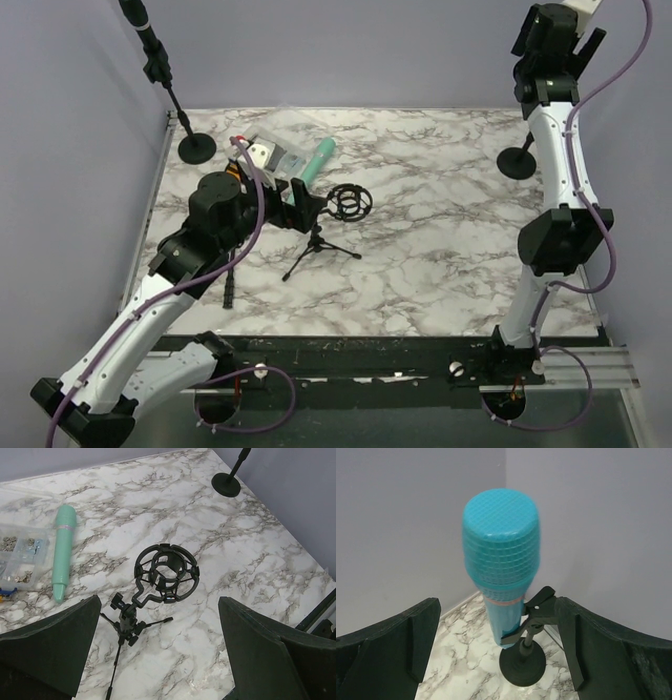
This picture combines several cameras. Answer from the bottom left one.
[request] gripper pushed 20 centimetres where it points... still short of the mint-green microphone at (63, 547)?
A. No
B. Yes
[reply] B
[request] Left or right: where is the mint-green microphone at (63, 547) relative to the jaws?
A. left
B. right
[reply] A
